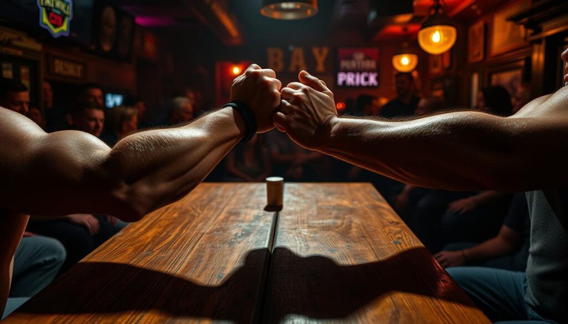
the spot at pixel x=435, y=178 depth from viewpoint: 75.1 centimetres
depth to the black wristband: 88.8 centimetres
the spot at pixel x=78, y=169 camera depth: 67.8 centimetres
